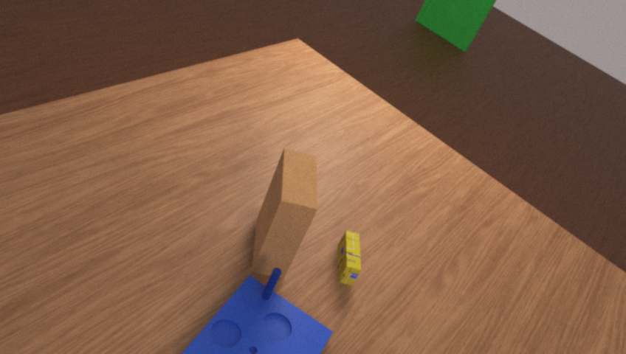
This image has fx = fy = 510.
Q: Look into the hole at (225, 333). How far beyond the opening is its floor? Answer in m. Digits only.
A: 0.004
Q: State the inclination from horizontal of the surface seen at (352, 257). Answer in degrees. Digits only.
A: 0
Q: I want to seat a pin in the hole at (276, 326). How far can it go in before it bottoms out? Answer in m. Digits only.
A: 0.004
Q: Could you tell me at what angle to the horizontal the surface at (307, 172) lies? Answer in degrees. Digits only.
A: 0
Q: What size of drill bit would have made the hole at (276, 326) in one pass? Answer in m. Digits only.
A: 0.038
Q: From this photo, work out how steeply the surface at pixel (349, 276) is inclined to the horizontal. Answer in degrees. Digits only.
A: 90
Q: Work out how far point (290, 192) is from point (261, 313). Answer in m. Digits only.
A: 0.154
